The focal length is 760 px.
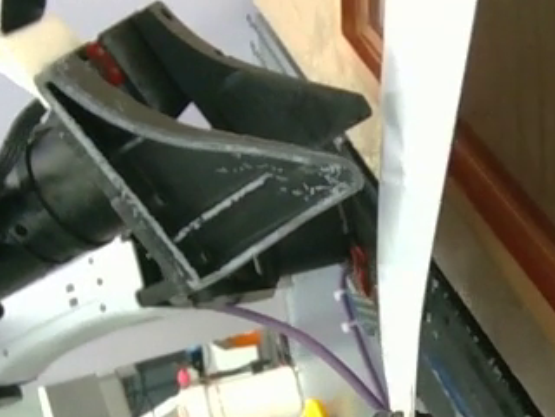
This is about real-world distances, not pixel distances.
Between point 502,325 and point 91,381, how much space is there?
106.6 centimetres

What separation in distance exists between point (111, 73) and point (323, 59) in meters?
0.22

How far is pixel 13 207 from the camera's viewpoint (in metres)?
0.37

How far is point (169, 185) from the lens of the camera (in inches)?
12.50

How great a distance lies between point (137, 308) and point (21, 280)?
143 mm

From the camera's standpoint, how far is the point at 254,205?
31.6cm

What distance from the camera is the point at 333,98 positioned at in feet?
1.29

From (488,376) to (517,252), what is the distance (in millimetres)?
122

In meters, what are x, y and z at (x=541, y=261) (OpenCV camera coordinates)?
(0.096, 0.019, 0.263)

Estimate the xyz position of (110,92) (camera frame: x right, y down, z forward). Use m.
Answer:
(-0.062, -0.043, 0.311)

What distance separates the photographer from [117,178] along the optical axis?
1.019ft

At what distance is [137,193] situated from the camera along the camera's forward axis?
12.32 inches

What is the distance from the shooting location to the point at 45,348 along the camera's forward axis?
58.1 centimetres

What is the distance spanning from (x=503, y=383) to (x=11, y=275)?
0.796 feet

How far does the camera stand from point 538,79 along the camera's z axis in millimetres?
260

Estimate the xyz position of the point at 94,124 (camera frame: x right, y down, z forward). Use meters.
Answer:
(-0.069, -0.031, 0.315)

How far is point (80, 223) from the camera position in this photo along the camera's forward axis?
36.6 cm

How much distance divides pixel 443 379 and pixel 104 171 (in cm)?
23.6
